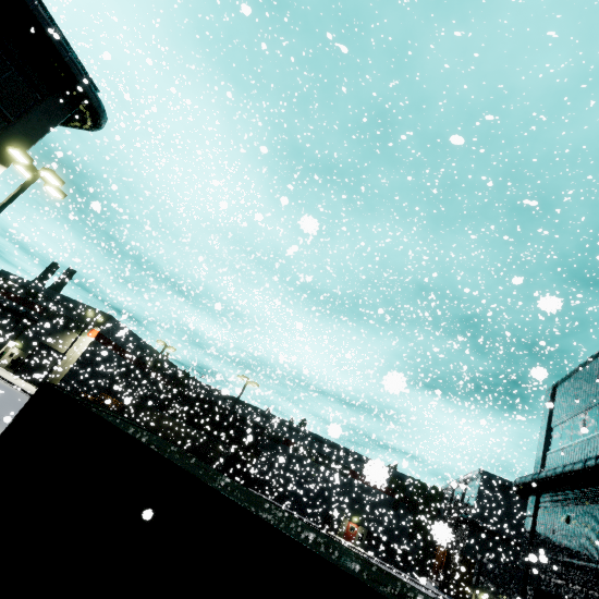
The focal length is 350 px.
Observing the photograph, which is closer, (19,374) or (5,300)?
(19,374)

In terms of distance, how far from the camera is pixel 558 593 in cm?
1326

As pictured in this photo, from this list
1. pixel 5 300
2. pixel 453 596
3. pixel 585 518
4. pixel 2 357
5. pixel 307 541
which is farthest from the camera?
pixel 5 300

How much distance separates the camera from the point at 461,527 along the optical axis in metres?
49.2

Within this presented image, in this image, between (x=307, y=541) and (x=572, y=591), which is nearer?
(x=307, y=541)

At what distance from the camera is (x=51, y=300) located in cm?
4767

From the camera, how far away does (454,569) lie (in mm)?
45427

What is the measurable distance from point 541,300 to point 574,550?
17.3 m

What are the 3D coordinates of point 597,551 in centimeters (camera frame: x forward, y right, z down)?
(1185, 1068, 907)

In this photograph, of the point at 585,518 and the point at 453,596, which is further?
the point at 453,596

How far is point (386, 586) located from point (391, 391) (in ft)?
6.92

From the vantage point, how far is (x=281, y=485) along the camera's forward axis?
164 feet

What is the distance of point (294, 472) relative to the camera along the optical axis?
5063 cm

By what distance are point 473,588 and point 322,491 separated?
29.2 meters

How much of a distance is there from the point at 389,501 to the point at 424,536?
222 inches

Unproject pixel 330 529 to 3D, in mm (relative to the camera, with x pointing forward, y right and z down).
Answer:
(45872, 4221, 31422)

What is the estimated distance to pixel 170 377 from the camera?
57722 mm

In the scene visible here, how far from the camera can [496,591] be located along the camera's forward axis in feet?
62.2

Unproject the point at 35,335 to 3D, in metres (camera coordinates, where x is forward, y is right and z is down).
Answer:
(44.74, -33.44, 4.77)

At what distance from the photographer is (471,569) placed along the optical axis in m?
41.2

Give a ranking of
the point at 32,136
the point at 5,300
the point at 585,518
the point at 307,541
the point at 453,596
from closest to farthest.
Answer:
the point at 307,541
the point at 585,518
the point at 32,136
the point at 453,596
the point at 5,300

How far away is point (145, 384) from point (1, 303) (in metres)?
21.2

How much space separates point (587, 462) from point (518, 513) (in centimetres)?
4211
